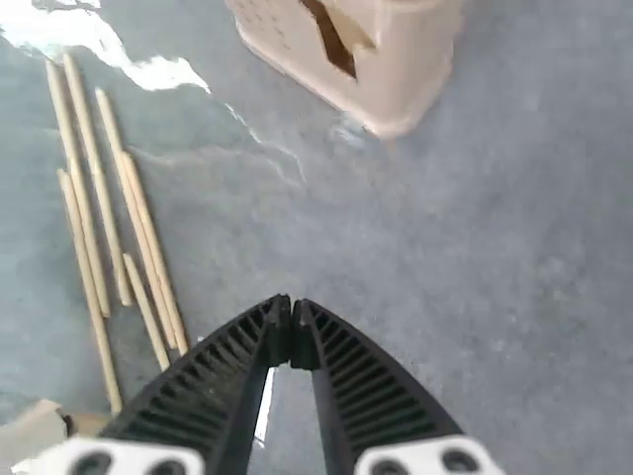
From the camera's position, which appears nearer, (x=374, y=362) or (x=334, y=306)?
(x=374, y=362)

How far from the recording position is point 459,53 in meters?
0.305

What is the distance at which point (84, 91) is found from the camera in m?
0.342

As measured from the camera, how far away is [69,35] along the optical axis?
35.1 cm

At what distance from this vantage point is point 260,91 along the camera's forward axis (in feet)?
1.059

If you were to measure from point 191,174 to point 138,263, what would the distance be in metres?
0.074

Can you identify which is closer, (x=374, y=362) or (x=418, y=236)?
(x=374, y=362)

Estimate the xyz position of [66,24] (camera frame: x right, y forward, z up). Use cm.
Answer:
(-20.5, 35.2, 16.9)

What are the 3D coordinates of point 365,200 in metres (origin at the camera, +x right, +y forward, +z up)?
(0.027, 0.303, 0.026)

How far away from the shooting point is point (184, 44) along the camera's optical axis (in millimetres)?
336

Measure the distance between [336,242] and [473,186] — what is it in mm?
97

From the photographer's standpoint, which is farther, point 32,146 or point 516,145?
point 32,146

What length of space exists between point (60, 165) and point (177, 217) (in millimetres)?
103

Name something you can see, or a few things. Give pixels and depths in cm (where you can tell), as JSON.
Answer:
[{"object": "loose chopsticks", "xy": [110, 227], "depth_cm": 32.6}, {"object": "basket", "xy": [396, 60]}]

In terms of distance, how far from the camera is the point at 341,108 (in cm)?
31.0

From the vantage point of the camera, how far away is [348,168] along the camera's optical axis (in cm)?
30.7

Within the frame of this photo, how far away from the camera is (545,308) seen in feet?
0.916

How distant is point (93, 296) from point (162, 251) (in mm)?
59
